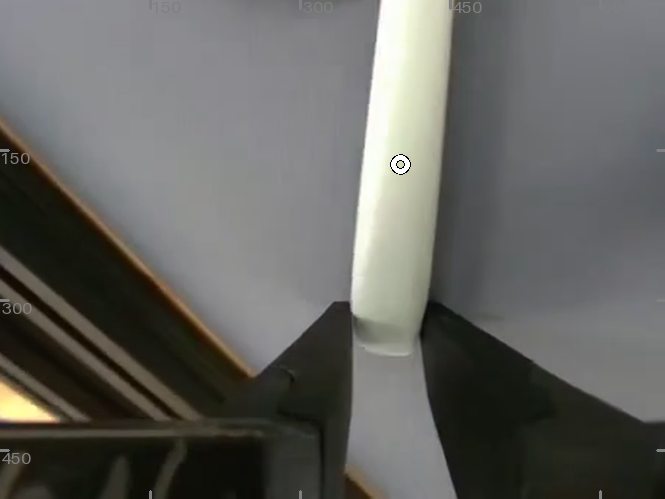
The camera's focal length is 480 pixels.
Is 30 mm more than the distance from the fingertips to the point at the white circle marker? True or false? false
